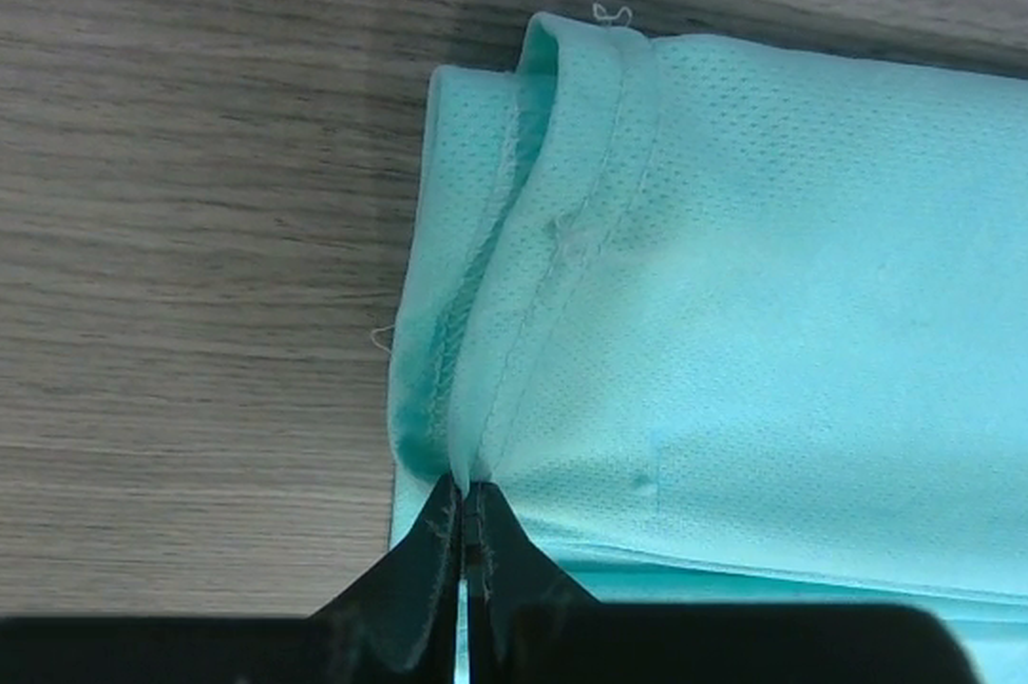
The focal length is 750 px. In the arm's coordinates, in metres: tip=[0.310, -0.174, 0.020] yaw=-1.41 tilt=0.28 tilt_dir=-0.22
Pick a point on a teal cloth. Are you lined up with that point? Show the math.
Teal cloth: at (745, 308)
Spot straight below the gripper: (464, 472)
Offset right in the image ≈ 0.051 m
Offset up in the image ≈ 0.037 m
Image right, in the arm's axes = (cos(yaw), sin(yaw)) = (cos(-1.41), sin(-1.41)) = (0.160, -0.987)
Image up, in the arm's axes = (-sin(yaw), cos(yaw)) = (0.987, 0.160)
Move = offset right × image right + offset up × image up = 0.051 × (0.160, -0.987) + 0.037 × (0.987, 0.160) = (0.045, -0.044) m
Goal = tip + move = (0.310, -0.174) + (0.045, -0.044) = (0.355, -0.218) m
Distance to move = √(0.045² + (-0.044)²) = 0.063 m
Lined up (within 0.02 m)? 0.063 ≥ 0.02, so no
